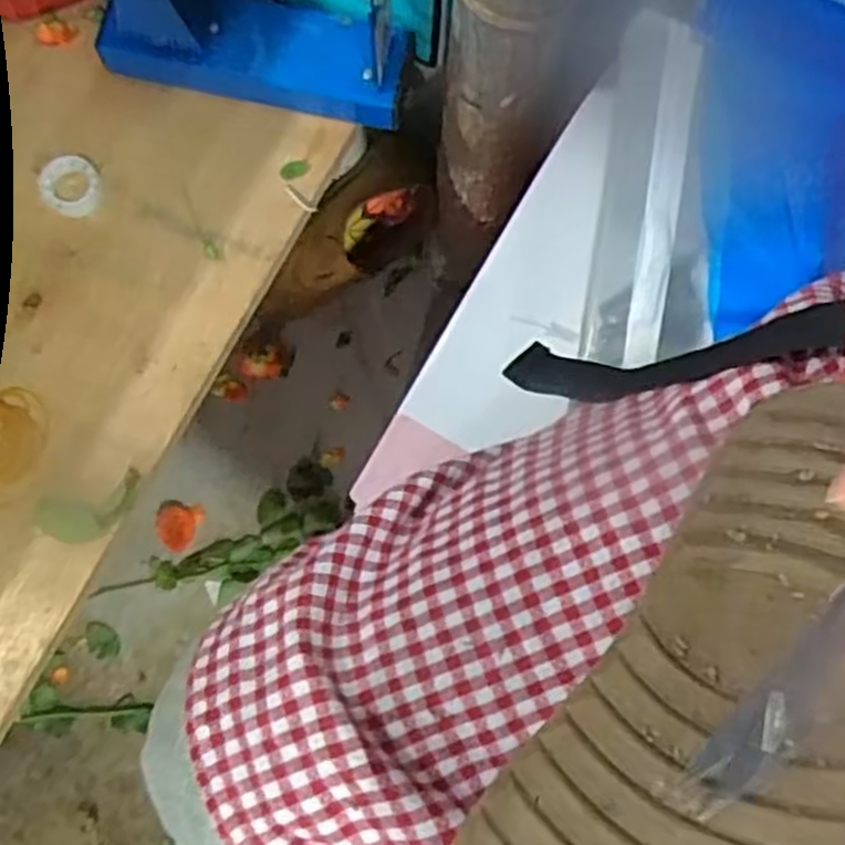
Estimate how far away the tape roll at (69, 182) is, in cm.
57.0
